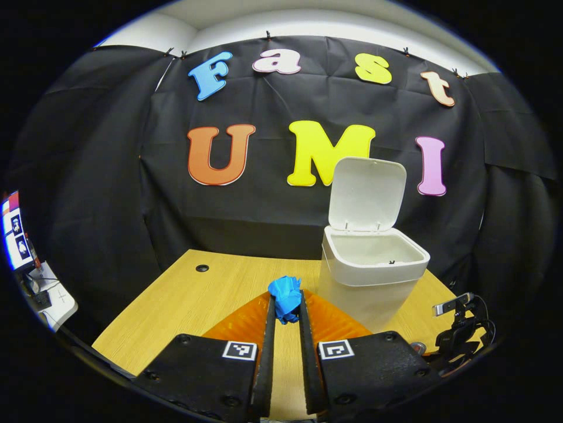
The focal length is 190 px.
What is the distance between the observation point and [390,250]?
1.394 feet

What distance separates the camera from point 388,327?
33.1 centimetres

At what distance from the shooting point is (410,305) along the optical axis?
41.0 centimetres

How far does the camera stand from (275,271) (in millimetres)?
716

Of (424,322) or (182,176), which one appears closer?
(424,322)

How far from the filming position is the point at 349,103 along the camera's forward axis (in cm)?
64.6

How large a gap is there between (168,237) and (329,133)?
38.75 inches

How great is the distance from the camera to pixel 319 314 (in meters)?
0.103

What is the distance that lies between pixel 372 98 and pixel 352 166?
571 mm

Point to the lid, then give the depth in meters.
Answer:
[366, 194], 0.410 meters

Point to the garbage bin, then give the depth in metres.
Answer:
(369, 282), 0.267 metres

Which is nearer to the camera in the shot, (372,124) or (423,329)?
(423,329)

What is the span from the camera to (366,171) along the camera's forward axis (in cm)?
38.6

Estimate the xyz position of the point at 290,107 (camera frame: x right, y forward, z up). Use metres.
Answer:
(0.031, 0.686, 0.503)

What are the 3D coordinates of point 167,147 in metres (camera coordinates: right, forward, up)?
(-0.559, 0.746, 0.353)

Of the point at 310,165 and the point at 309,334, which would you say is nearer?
the point at 309,334

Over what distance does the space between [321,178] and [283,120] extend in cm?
32.0

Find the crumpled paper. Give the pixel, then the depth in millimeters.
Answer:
[285, 298], 128 millimeters

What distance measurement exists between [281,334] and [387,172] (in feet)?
1.690

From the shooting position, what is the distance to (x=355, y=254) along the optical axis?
17.80 inches
